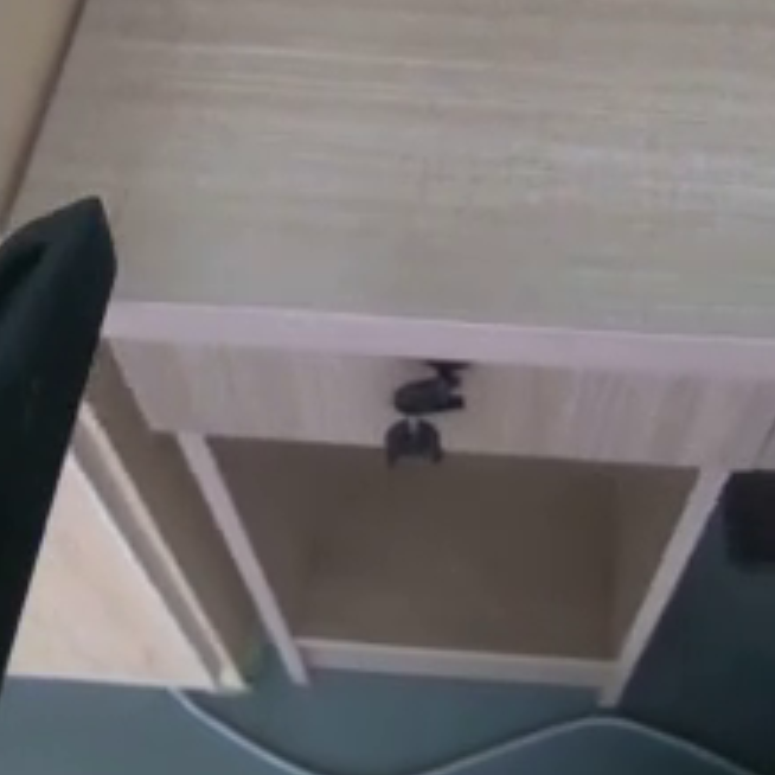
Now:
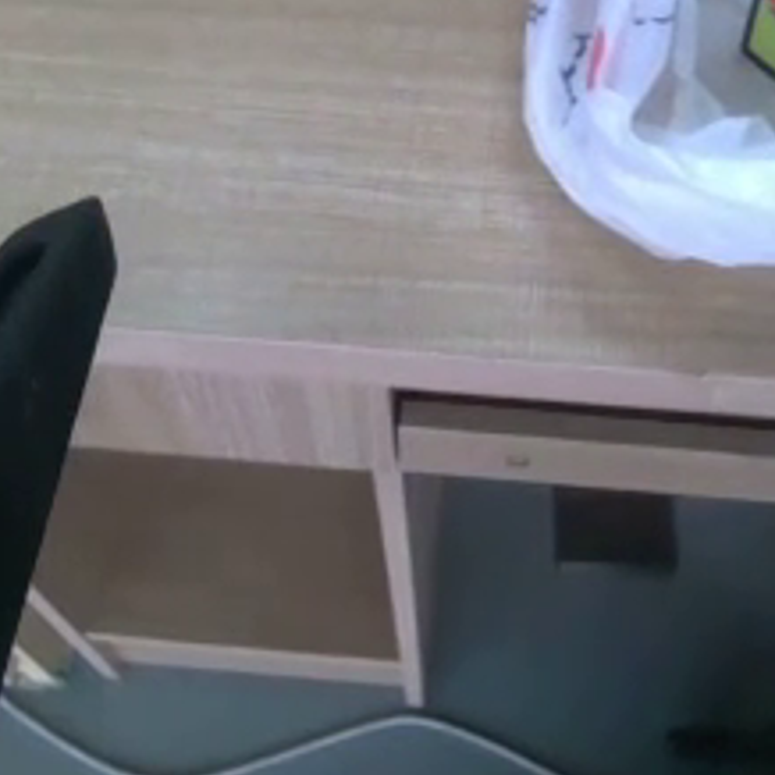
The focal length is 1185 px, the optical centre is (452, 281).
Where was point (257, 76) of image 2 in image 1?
[648, 79]
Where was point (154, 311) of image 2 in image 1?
[608, 313]
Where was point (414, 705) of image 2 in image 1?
[607, 706]
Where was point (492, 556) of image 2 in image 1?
hidden
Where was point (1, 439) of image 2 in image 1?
on the gripper
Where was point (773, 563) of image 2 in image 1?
out of view
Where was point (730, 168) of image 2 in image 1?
out of view
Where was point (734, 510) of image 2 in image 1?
out of view
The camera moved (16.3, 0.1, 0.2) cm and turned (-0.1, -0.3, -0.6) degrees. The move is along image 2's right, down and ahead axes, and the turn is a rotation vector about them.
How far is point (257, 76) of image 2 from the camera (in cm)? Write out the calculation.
Match in image 1: (648, 79)
Lens distortion: small
With the camera's turn undone = (648, 79) rotated by (0.1, 0.3, 0.6) degrees = (657, 79)
Shift in x = 657 - 257 = 400 px
Pixels from centre = 657 - 452 = 205 px
Depth = (focal length * move right - pixels from centre * move ahead) / shift = (1185 * 16.3 - 205 * 0.2) / 400 = (19315.5 - 41) / 400 = 19274.5 / 400 = 48.2 cm
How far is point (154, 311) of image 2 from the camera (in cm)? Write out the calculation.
Match in image 1: (608, 313)
Lens distortion: small
With the camera's turn undone = (608, 313) rotated by (0.1, 0.3, 0.6) degrees = (614, 313)
Shift in x = 614 - 154 = 460 px
Pixels from centre = 614 - 452 = 162 px
Depth = (focal length * move right - pixels from centre * move ahead) / shift = (1185 * 16.3 - 162 * 0.2) / 460 = (19315.5 - 32.4) / 460 = 19283.1 / 460 = 41.9 cm
